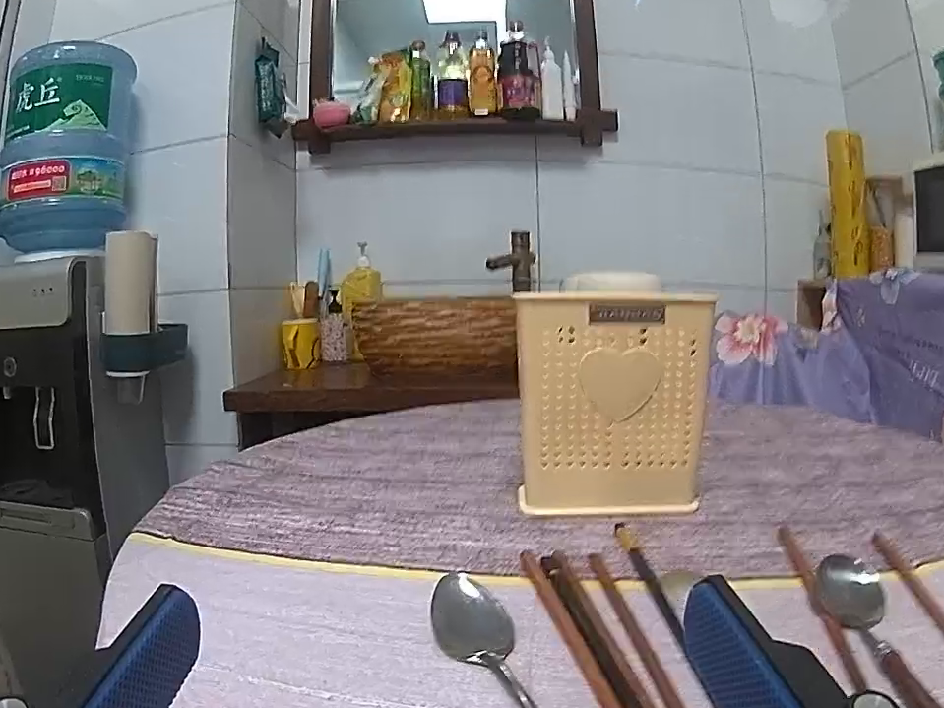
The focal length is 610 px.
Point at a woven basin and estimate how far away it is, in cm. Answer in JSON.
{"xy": [438, 334], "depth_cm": 101.7}
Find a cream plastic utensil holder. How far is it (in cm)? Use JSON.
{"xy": [613, 369], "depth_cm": 39.1}
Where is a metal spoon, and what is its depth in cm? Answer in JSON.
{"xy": [471, 622], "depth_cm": 26.3}
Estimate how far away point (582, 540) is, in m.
0.379
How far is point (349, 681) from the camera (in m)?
0.238
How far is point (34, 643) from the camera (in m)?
0.912
